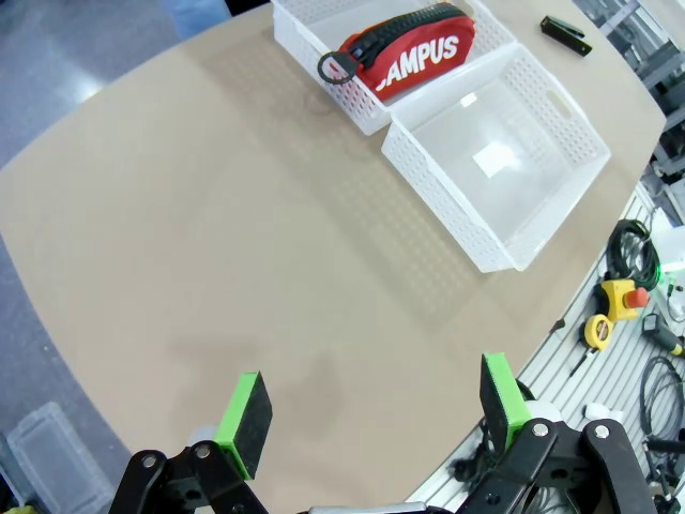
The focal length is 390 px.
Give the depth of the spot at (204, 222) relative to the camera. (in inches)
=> Its depth is about 15.1in.
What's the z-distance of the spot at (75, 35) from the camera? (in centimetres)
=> 132.4cm, roughly.
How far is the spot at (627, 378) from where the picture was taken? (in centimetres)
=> 63.3cm or so.
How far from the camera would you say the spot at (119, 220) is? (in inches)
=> Estimated at 14.3in.
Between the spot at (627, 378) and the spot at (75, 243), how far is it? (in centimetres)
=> ~96.1cm
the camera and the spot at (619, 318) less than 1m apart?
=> Yes
